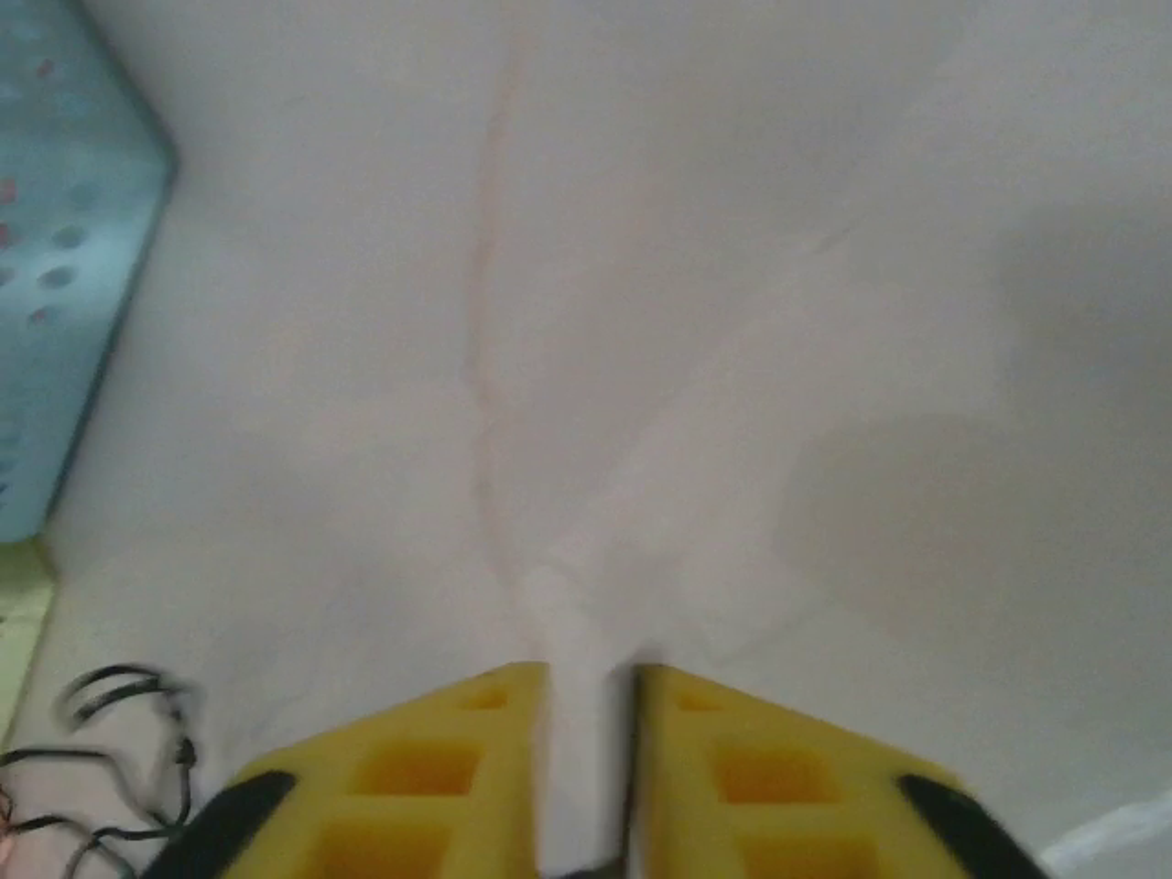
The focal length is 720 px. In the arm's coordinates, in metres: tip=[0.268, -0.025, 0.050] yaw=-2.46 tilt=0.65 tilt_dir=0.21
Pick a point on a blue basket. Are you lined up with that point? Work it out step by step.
Blue basket: pixel (86, 160)
Spot straight below the gripper: (717, 597)
Offset right in the picture: about -0.162 m
Offset up in the picture: about 0.085 m
Picture right, in the arm's axes = (cos(yaw), sin(yaw)) = (cos(-2.46), sin(-2.46)) = (-0.777, -0.630)
Picture up, in the arm's axes = (-sin(yaw), cos(yaw)) = (0.630, -0.777)
Move = offset right * picture right + offset up * picture up = -0.162 * (-0.777, -0.630) + 0.085 * (0.630, -0.777) = (0.179, 0.036) m
Goal = tip + move = (0.268, -0.025) + (0.179, 0.036) = (0.447, 0.011) m
Distance to move = sqrt(0.179^2 + 0.036^2) = 0.183 m
Lined up (within 0.02 m)? 0.183 >= 0.02, so no
